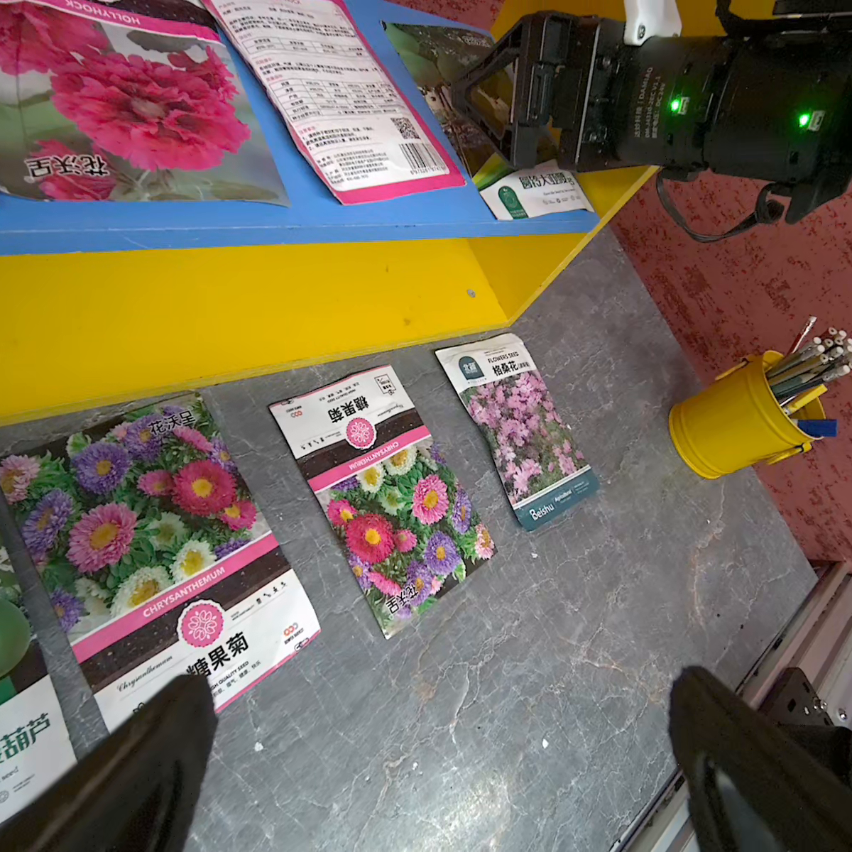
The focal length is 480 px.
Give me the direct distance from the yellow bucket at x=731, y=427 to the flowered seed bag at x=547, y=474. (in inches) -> 9in
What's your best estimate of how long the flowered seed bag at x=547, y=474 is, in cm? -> 17cm
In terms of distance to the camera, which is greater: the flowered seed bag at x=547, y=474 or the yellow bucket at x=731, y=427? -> the yellow bucket
